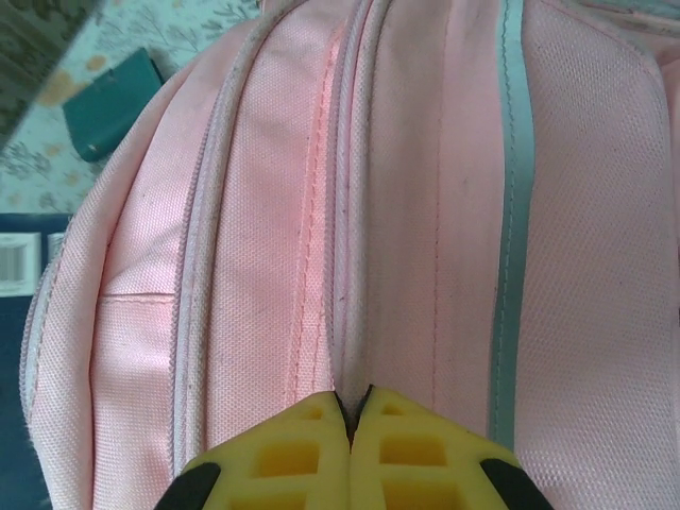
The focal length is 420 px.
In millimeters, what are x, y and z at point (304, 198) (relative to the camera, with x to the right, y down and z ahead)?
(-11, -16, 116)

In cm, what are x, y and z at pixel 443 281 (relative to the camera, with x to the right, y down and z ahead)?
(2.8, 0.7, 11.5)

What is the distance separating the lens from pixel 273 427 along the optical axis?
0.07 metres

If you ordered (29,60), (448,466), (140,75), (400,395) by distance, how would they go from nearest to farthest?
(448,466) < (400,395) < (140,75) < (29,60)

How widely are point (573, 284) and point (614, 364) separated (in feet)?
0.08

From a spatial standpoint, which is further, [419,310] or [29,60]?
[29,60]

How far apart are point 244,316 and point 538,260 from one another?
0.265 feet

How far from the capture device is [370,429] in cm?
7.1

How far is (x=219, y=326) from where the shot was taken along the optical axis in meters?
0.11

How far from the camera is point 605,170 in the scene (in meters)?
0.12

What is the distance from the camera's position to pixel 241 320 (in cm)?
10.9

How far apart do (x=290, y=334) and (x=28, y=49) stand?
1.930ft

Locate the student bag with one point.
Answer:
(425, 213)

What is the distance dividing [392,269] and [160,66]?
42.5 cm

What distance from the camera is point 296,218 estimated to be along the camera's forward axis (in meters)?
0.12

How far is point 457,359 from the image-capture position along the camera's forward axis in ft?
0.37

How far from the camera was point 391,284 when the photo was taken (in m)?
0.11

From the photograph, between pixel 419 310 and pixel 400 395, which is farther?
pixel 419 310
